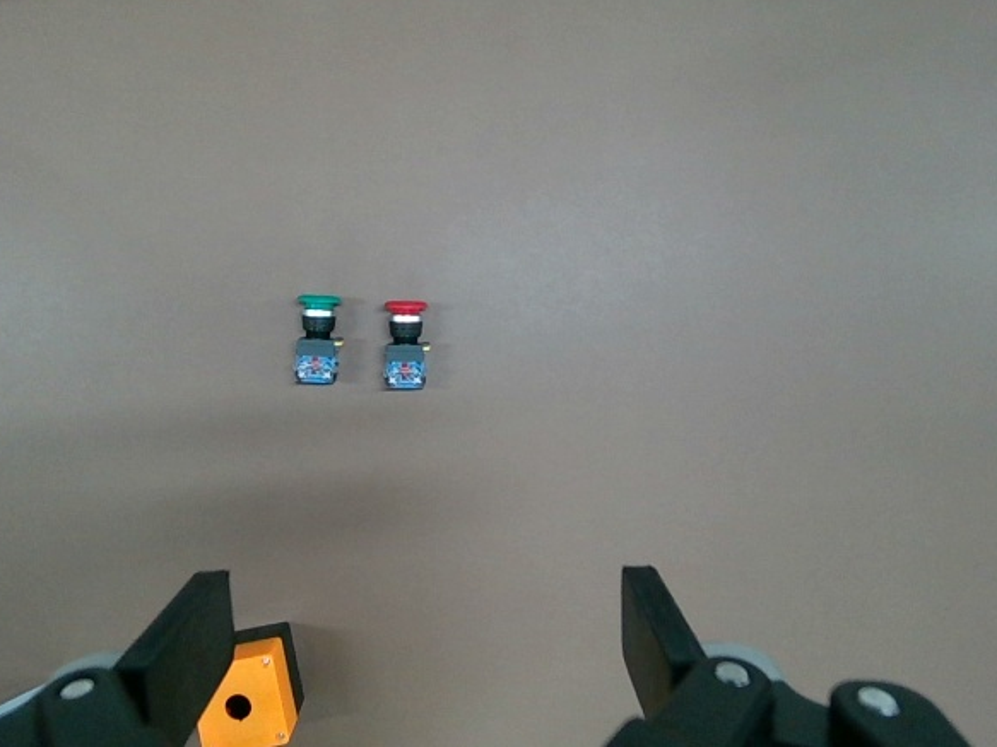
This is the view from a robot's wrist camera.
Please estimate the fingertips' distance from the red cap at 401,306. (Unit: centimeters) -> 43.6cm.
